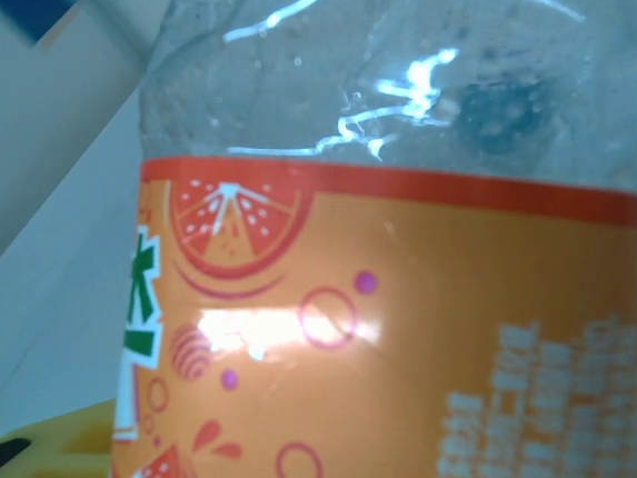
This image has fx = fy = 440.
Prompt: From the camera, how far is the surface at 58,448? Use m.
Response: 0.06 meters

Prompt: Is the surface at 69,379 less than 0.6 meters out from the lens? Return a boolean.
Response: true

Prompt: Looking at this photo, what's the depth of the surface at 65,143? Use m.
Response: 0.71 meters

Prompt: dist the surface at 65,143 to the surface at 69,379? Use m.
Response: 0.44 meters

